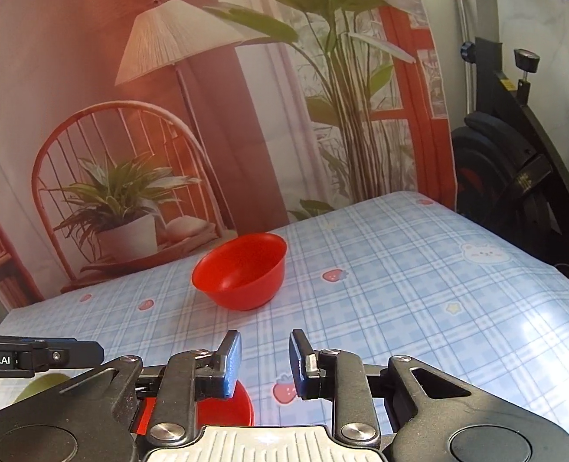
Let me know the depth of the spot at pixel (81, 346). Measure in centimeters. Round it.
Its depth is about 18cm.
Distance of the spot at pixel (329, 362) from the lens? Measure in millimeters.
Around 93mm.
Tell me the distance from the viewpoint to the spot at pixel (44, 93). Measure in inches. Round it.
It's about 18in away.
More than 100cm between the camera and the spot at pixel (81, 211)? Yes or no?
No
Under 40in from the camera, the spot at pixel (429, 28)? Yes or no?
Yes
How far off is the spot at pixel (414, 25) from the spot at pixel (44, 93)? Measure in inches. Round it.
Roughly 29in.
